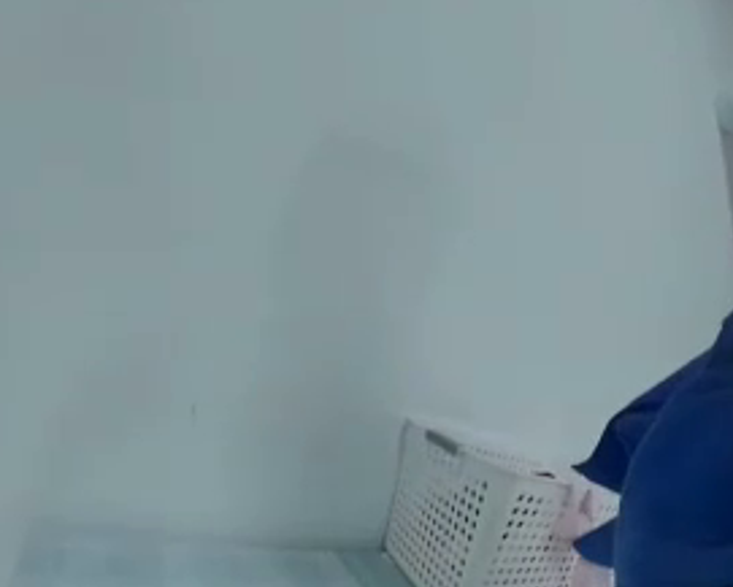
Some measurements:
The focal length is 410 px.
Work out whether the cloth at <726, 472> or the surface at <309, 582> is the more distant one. The surface at <309, 582>
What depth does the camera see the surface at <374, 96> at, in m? Approximately 0.591 meters
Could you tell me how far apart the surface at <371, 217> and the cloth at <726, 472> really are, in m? Approximately 0.524 meters
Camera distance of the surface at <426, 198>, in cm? Approximately 61.4 centimeters
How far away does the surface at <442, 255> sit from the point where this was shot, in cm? Approximately 62.1 centimeters
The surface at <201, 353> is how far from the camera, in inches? Approximately 20.2 inches
